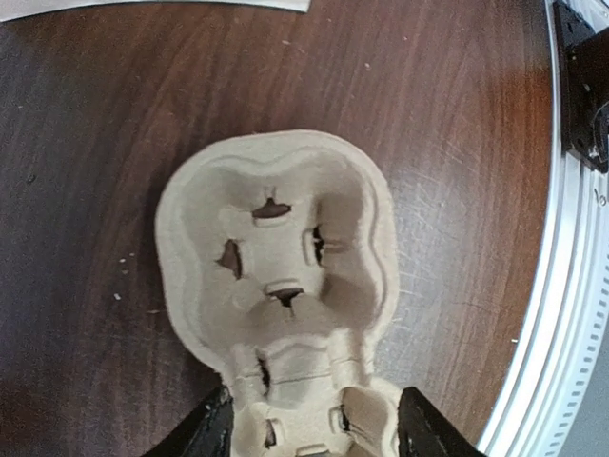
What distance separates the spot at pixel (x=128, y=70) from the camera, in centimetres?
I'd estimate 16.5 centimeters.

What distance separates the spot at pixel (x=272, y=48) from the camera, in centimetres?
I'd estimate 17.9 centimeters.

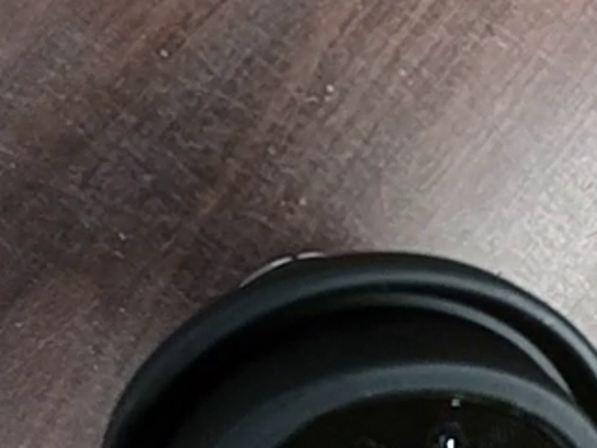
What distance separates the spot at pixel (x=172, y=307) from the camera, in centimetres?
I'd estimate 19.5 centimeters.

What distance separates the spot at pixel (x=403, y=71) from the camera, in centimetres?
I'd estimate 18.8 centimeters.

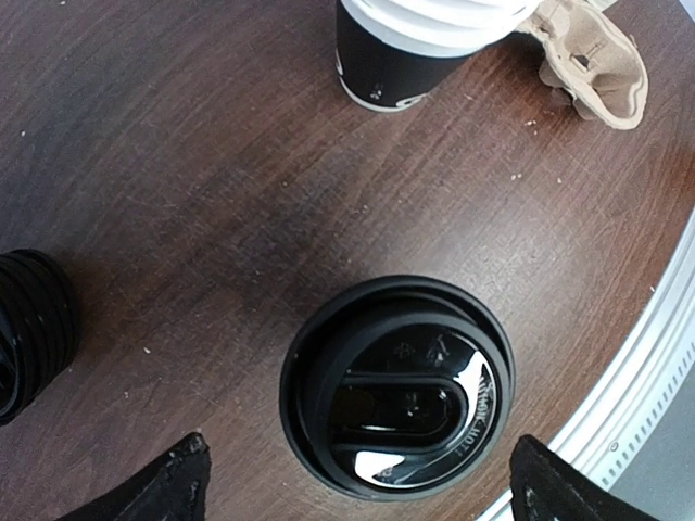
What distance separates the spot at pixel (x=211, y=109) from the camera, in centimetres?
I'd estimate 21.1 centimeters.

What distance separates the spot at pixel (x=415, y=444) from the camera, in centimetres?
I'd estimate 11.2 centimeters.

